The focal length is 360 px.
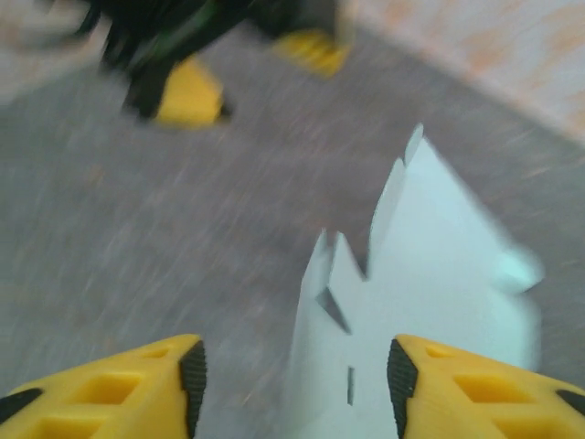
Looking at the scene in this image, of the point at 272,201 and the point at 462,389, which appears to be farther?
the point at 272,201

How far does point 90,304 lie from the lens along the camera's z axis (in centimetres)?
30.6

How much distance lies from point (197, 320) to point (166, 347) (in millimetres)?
234

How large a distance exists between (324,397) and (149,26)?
10.69 inches

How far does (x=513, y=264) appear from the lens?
33.9cm

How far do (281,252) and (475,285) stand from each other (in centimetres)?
18.2

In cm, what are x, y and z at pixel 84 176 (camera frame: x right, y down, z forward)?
(-22.3, -4.3, 37.3)

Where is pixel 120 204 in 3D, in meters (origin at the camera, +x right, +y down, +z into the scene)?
(-0.177, -0.012, 0.357)

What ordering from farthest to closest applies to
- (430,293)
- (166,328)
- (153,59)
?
1. (430,293)
2. (166,328)
3. (153,59)

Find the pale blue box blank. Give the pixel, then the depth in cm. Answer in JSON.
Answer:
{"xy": [430, 274], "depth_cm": 33.1}

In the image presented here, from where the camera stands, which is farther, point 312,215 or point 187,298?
point 312,215

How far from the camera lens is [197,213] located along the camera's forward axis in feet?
1.165

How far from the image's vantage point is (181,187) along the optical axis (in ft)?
1.213

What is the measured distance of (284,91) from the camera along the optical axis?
448 millimetres

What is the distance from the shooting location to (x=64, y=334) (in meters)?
0.292

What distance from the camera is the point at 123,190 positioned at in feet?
1.200

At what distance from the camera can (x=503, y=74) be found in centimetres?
45.1

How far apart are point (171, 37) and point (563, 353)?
14.75 inches
